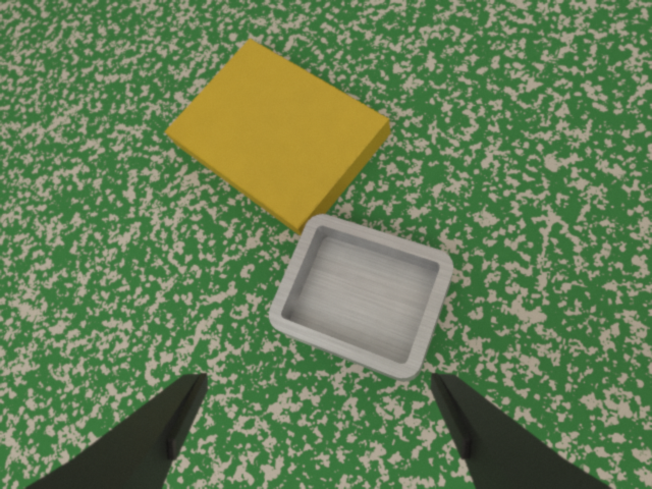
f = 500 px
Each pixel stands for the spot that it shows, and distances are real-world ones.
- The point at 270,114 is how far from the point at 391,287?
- 4.7 in.
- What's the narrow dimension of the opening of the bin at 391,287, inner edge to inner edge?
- 2.0 in.
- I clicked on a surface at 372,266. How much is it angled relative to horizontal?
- 0°.
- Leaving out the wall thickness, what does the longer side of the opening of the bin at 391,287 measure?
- 2.5 in.
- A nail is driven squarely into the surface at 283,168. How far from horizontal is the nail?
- 90°.
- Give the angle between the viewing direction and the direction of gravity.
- 22°.
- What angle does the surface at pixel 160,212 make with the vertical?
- 90°.
